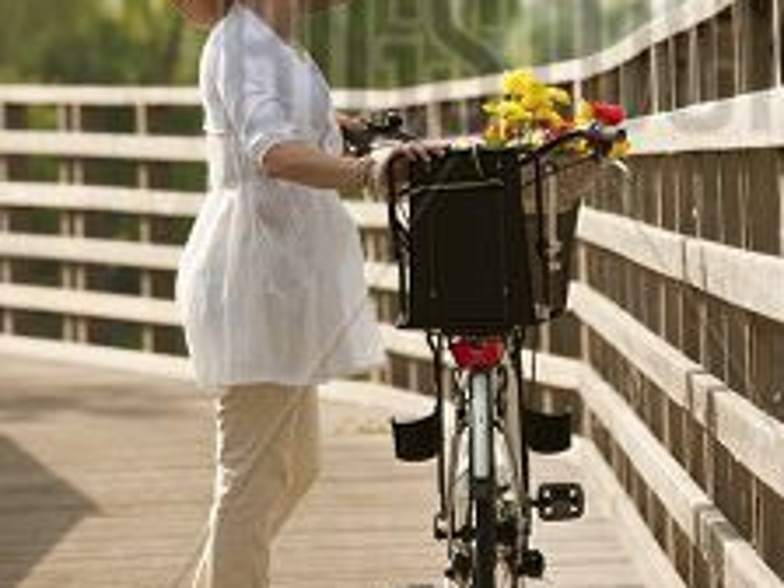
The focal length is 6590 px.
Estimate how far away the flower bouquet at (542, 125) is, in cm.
1232.0
